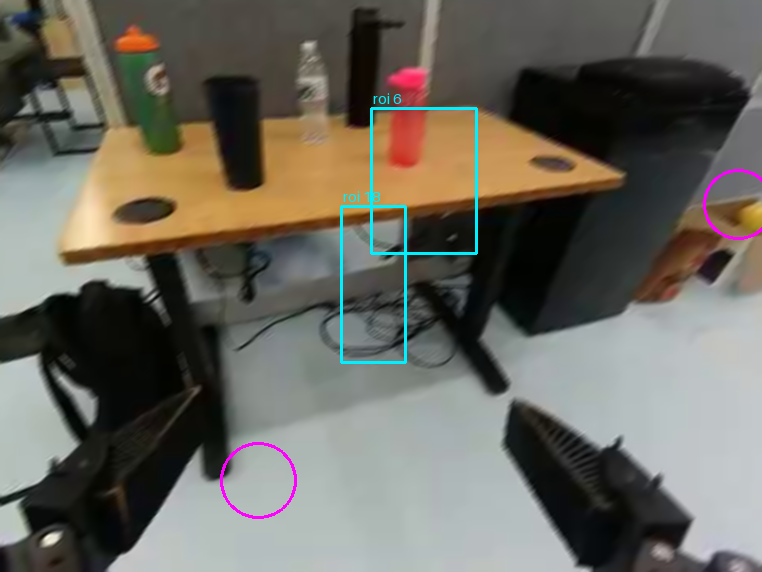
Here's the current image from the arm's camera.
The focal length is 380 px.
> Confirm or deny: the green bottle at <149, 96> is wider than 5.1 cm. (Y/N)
Y
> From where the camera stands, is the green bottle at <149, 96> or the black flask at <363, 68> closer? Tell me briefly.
Looks like the green bottle.
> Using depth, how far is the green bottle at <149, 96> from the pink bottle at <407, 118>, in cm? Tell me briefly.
53.5 cm
